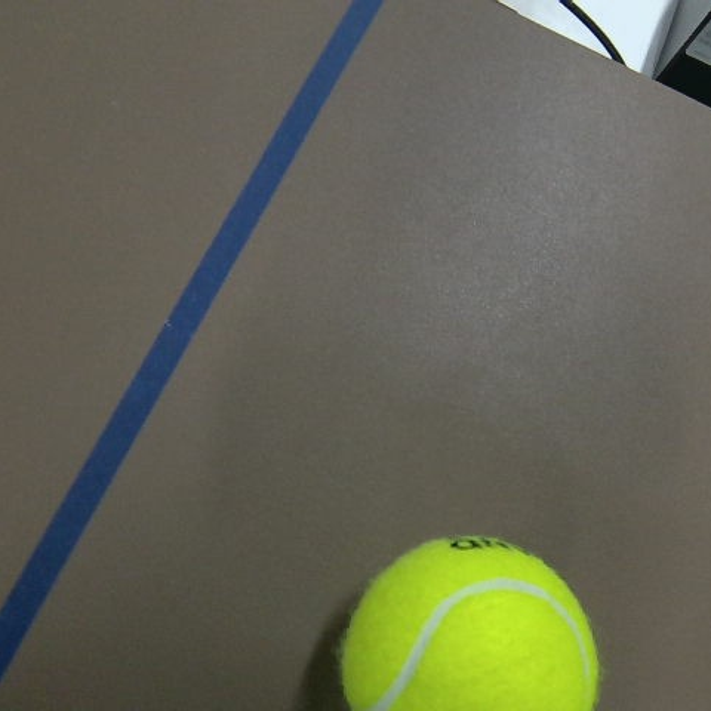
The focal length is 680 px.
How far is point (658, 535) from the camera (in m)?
0.237
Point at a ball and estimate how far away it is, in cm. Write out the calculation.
Position in the image: (467, 625)
Edge pixels: (350, 623), (587, 623)
Size in the image = 587 - 350 = 237 px
Real size ≈ 6.3 cm
Depth = focal length × real size / size in the image = 680 × 6.3 / 237 = 18.1 cm
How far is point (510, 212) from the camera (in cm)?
25.3
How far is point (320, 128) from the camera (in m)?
0.247
